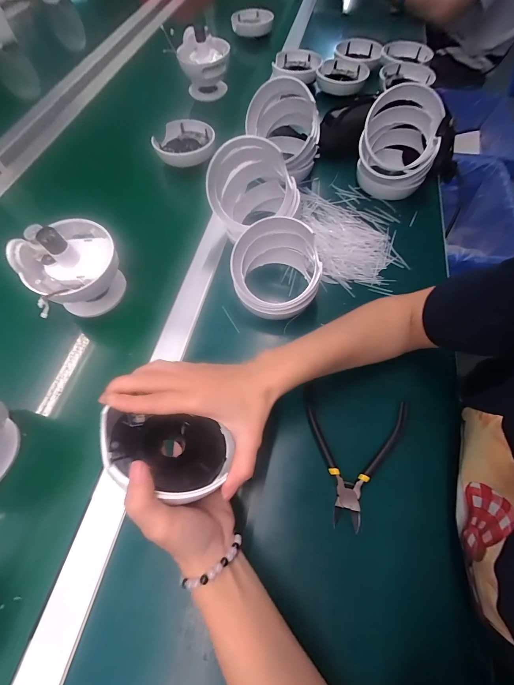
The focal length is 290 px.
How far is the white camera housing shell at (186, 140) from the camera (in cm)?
57.6
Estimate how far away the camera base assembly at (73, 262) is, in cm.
39.8
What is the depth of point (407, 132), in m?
0.435
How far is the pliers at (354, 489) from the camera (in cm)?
32.8
